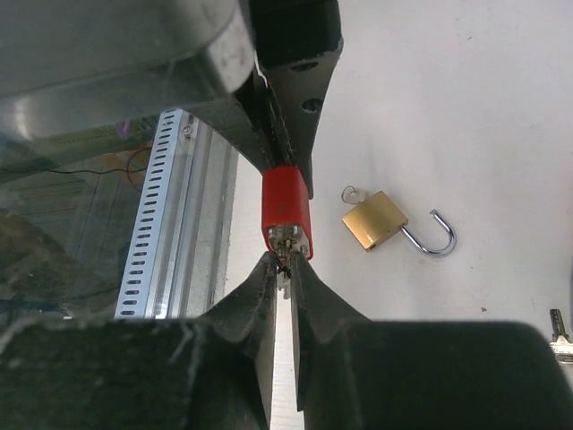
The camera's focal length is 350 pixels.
### How far from the camera would you say the point at (409, 83) is?
Options: 389 mm | 3285 mm | 793 mm | 1614 mm
389 mm

### Relative to the point at (461, 194), how far back does the point at (320, 167) sit?
Options: 54 mm | 27 mm
54 mm

### Not the pixel distance, the real one: how far is the point at (81, 267) from the point at (145, 290)?
Options: 24 mm | 50 mm | 106 mm | 11 mm
106 mm

